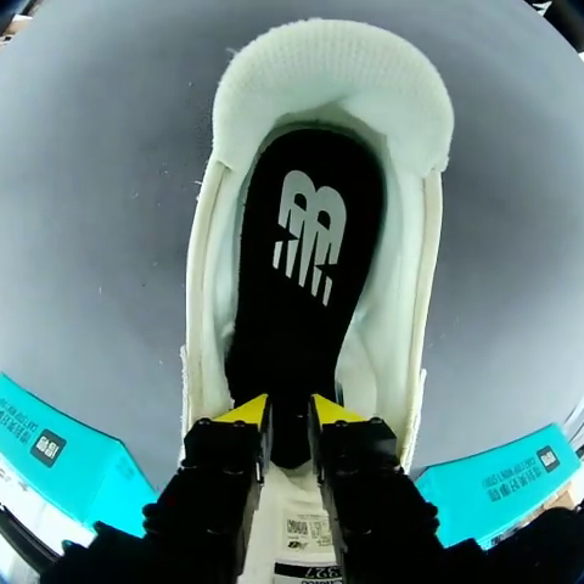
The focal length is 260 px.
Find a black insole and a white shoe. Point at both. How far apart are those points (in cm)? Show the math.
Black insole: pixel (315, 191), depth ≈ 10.4 cm
White shoe: pixel (313, 248), depth ≈ 11.3 cm
Offset across the image ≈ 2.4 cm
Depth offset = 11.3 − 10.4 = 0.9 cm
Straight-line distance = √(offset across the image² + depth offset²) = √(2.4² + 0.9²) = 2.6 cm
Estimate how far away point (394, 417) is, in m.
0.086
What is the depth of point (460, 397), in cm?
20.4
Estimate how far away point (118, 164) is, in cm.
13.1
